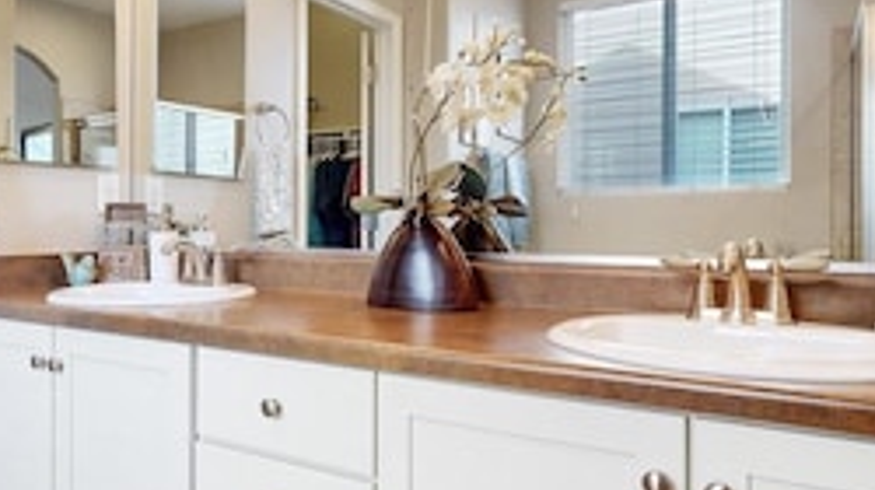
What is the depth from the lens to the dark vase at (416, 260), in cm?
157.1
